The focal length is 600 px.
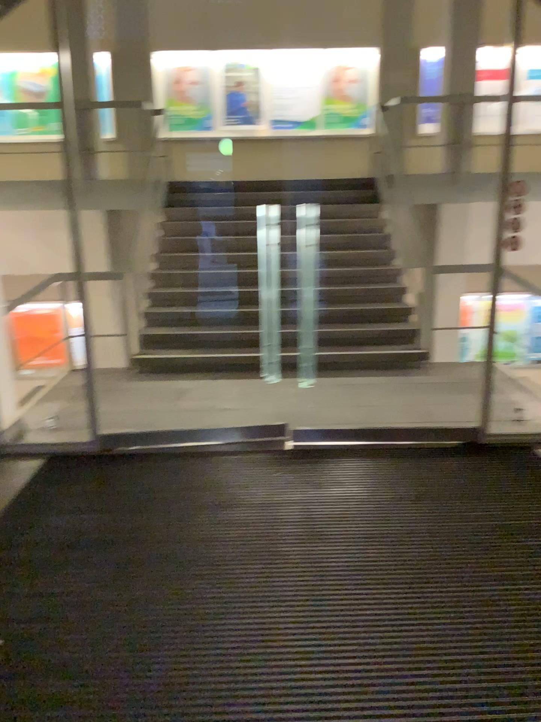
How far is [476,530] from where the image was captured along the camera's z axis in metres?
2.90

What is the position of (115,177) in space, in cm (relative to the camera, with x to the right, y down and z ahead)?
(-93, -106, 362)

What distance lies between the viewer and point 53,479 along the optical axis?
3516 millimetres

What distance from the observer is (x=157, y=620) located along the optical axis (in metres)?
2.31

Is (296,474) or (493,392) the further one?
(493,392)

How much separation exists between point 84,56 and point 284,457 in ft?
8.61

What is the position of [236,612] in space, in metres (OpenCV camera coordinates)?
(-0.13, 1.02, 2.36)

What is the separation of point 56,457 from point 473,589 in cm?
260

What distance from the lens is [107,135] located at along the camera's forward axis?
352 cm

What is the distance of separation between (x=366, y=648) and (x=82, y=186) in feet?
9.39

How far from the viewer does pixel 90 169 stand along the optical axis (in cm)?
352

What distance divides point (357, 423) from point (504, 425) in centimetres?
97

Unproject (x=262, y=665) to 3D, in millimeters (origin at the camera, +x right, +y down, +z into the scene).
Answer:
(-26, 1089, 2088)

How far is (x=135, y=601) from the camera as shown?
243cm

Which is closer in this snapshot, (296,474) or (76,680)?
(76,680)

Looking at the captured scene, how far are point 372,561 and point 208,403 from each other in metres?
2.29

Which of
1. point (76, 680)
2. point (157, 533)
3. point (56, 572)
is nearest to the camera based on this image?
point (76, 680)

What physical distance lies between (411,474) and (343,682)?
1.69 m

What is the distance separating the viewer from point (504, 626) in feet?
7.41

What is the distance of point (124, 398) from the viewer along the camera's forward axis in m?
4.86

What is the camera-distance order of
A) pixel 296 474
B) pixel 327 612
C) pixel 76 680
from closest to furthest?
pixel 76 680 → pixel 327 612 → pixel 296 474

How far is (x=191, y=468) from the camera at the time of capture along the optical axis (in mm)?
3680

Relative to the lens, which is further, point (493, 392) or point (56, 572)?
point (493, 392)
